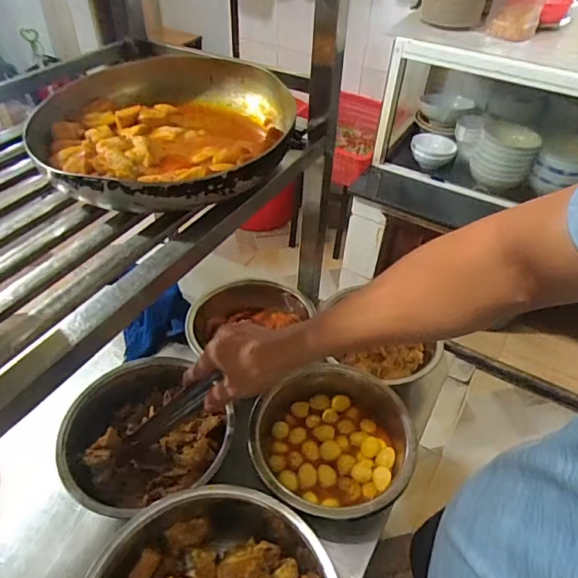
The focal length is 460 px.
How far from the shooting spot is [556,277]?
35.9 cm

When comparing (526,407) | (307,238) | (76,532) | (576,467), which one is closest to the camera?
(576,467)

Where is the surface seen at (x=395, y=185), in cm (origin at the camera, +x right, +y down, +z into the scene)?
(34.6, -33.9, 150.9)

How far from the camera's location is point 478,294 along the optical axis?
1.264ft

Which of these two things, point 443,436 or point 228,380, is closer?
point 228,380

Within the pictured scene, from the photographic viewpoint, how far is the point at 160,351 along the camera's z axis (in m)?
0.727

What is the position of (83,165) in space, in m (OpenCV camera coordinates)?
(-0.206, -0.124, 0.465)

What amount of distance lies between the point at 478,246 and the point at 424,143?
1254 millimetres

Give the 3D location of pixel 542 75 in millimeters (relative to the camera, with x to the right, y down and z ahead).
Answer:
(644, -544, 1178)

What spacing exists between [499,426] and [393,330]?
1208 millimetres

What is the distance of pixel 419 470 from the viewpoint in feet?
4.308

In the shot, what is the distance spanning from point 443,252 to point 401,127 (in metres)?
1.433

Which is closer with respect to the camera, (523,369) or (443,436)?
(443,436)

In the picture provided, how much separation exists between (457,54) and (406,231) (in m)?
0.501

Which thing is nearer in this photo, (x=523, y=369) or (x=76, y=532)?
(x=76, y=532)

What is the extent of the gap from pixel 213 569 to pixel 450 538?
26.6 centimetres

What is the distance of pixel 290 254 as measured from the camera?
2040 mm

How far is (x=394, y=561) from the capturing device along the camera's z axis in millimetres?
1135

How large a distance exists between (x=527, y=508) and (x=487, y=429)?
129.2cm

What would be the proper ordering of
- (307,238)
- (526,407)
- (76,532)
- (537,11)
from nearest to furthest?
(76,532), (307,238), (537,11), (526,407)

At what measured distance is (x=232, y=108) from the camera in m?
0.599

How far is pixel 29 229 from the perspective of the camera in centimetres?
44.8

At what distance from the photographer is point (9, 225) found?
45.1 centimetres
